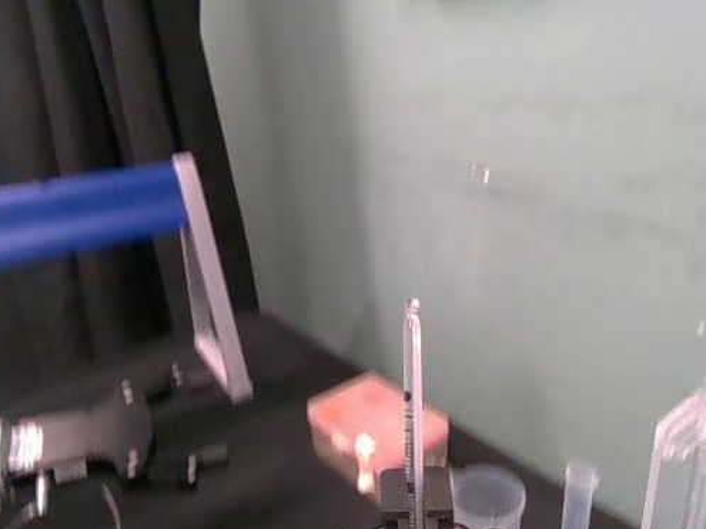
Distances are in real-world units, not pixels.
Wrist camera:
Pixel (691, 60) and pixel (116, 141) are 93.9 centimeters apart.
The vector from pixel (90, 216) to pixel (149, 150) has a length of 38.4 centimeters.
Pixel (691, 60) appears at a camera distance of 55.2 centimeters.
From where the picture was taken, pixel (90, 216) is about 59.1 centimeters away.
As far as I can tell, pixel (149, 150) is 94.4 centimeters from the camera.
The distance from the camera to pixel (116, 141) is 107.3 centimeters.
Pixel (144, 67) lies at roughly 90.5 centimeters from the camera.
